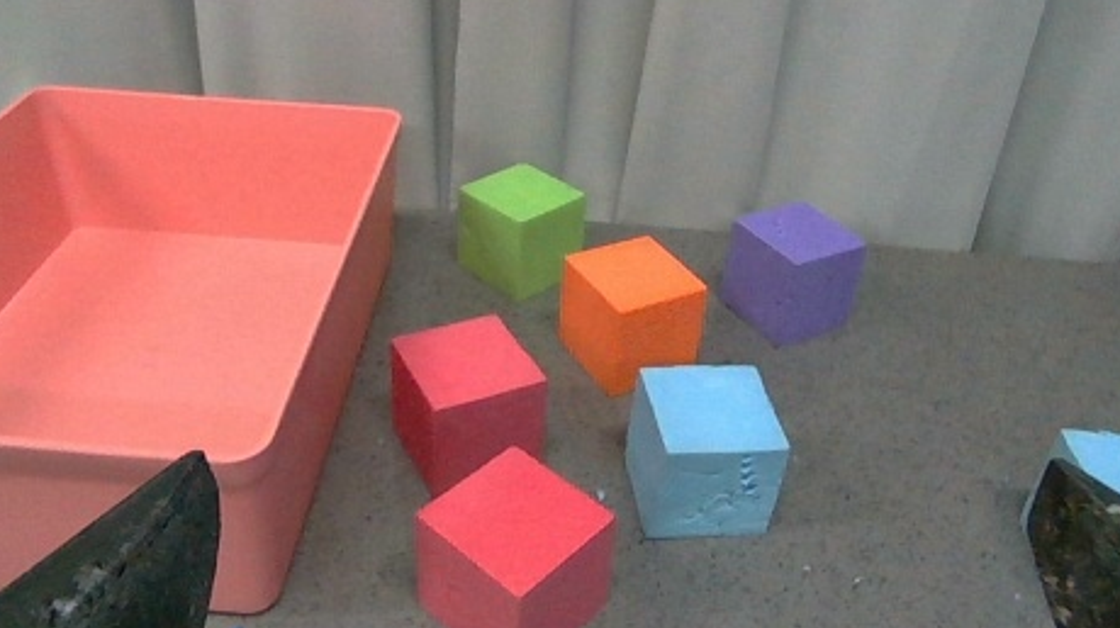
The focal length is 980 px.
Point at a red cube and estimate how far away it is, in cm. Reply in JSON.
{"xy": [514, 548], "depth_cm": 37.8}
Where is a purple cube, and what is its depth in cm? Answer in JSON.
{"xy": [797, 264], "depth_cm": 56.8}
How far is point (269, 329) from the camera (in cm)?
58.7
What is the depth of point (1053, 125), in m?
0.673
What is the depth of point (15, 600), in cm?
7.5
